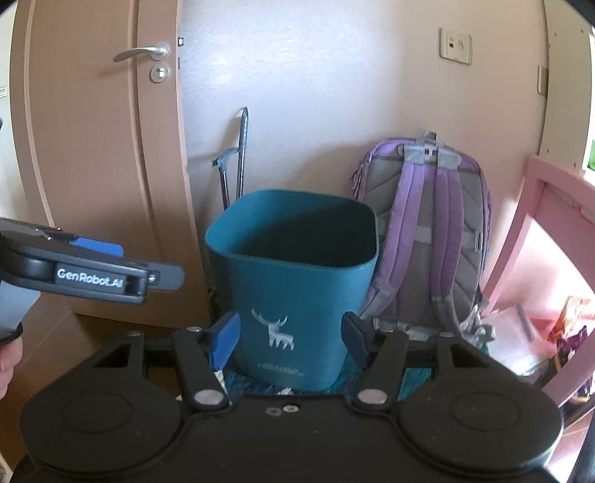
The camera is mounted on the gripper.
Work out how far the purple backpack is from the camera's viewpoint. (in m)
0.544
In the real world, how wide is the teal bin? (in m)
0.192
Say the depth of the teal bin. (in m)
0.318
